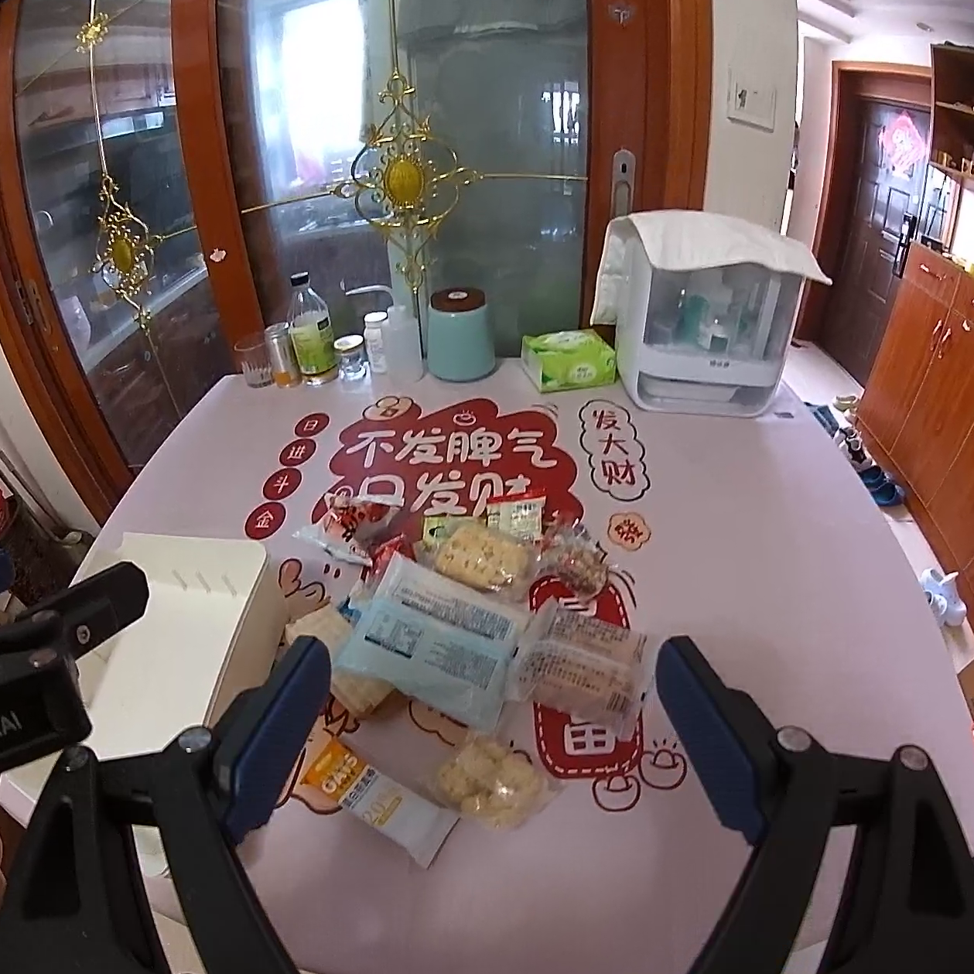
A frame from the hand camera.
- Pulling a string tight with the white dispenser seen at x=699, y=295 as the anchor and the teal canister as the far end, which way does it stretch in the image, left or right?
- left
- Which should you avoid if you want the larger object, the white dispenser or the teal canister?
- the teal canister
- If image x increased to the left instead, would the x of the white dispenser minus the x of the teal canister be positive or negative?
- negative
- Should the robot plan a wider path for the white dispenser than for the teal canister?
- yes
